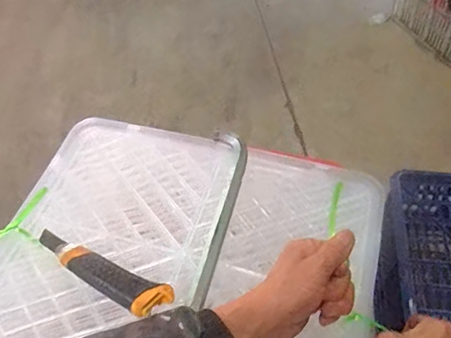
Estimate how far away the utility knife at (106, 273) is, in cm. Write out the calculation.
Opposite edges: (39, 240), (173, 301)
Physical size across the view: about 15.8 cm
Size in pixels = sqrt((173 - 39)^2 + (301 - 240)^2) = 147 px
Focal length: about 440 px
Depth = focal length * physical size / size in pixels = 440 * 15.8 / 147 = 47.3 cm
